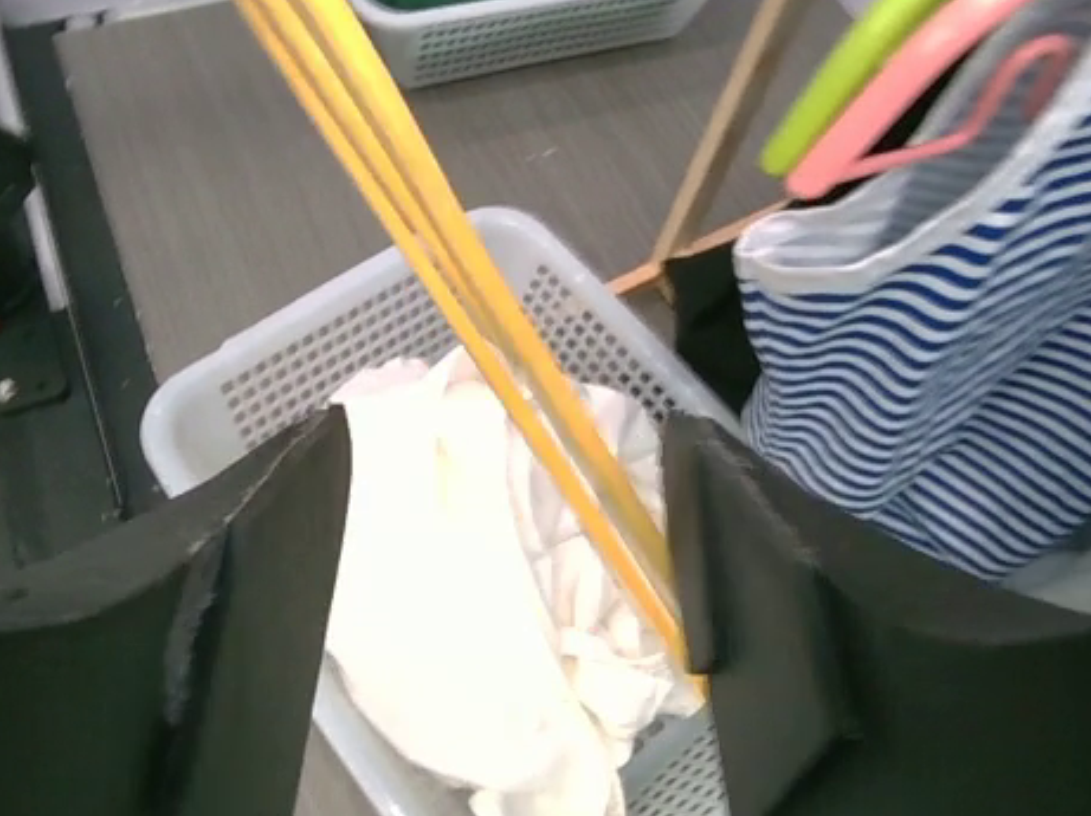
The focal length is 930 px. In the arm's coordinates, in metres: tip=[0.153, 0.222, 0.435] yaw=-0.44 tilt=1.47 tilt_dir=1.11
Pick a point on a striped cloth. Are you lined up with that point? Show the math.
Striped cloth: at (992, 334)
Where the gripper would land if lowered vertically: (417, 769)
Gap right in the image ~ 0.183 m
Gap up in the image ~ 0.107 m
Image right, in the arm's axes = (cos(yaw), sin(yaw)) = (cos(-0.44), sin(-0.44)) = (0.905, -0.426)
Image up, in the arm's axes = (-sin(yaw), cos(yaw)) = (0.426, 0.905)
Move = gap right * image right + gap up * image up = 0.183 * (0.905, -0.426) + 0.107 * (0.426, 0.905) = (0.211, 0.019) m
Goal = tip + move = (0.153, 0.222) + (0.211, 0.019) = (0.364, 0.241) m
Distance to move = sqrt(0.211**2 + 0.019**2) = 0.212 m
Lined up (within 0.02 m)? 0.212 >= 0.02, so no
